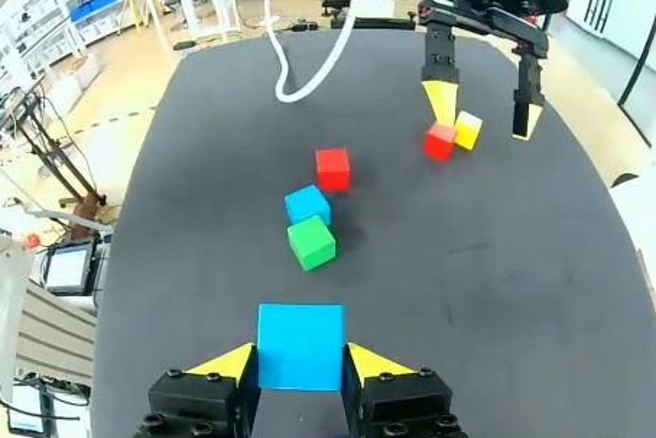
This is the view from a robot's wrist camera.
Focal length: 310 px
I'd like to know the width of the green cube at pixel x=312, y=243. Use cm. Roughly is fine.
3 centimetres
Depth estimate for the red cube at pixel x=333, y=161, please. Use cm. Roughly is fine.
29 centimetres
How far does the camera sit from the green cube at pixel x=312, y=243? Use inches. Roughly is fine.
10 inches
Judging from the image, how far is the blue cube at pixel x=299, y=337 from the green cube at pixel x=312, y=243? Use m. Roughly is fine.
0.15 metres
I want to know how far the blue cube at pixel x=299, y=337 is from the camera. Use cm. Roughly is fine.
10 centimetres
